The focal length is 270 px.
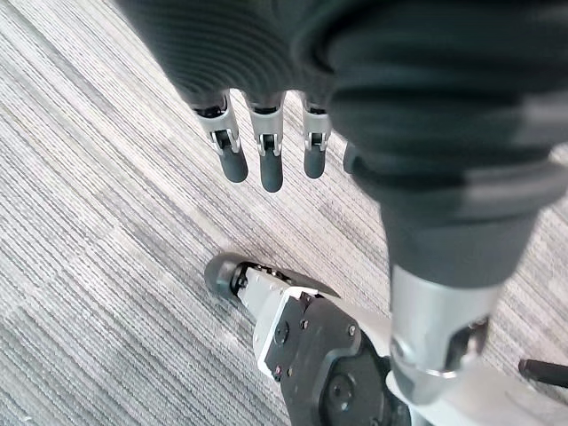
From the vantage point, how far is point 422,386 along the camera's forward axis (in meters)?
0.069

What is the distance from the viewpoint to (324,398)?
0.365 feet

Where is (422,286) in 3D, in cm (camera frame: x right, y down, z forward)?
(2.8, 1.4, 5.8)

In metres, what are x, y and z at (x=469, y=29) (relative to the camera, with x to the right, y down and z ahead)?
(0.019, -0.021, 0.029)

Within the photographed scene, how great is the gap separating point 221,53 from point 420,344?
0.084m

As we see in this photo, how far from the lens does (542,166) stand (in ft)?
0.144

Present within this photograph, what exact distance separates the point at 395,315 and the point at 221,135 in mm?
111

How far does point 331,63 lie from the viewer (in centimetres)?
5.2

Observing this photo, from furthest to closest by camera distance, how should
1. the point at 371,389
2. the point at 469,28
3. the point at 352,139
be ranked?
the point at 371,389 > the point at 352,139 > the point at 469,28

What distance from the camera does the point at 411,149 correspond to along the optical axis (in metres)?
0.045

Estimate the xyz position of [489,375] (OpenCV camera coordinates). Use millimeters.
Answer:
(64, 50, 87)

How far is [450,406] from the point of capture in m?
0.074

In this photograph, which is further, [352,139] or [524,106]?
[352,139]

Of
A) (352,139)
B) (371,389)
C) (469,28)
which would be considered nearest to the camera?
(469,28)

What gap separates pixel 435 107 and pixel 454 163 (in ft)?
0.046

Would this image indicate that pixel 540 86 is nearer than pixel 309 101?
Yes

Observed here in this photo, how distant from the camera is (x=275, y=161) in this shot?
0.166m

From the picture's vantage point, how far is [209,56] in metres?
0.066

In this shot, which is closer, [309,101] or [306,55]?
[306,55]

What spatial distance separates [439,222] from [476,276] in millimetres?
15

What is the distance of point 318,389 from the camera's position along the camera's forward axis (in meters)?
0.115

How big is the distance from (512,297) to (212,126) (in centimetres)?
56.2
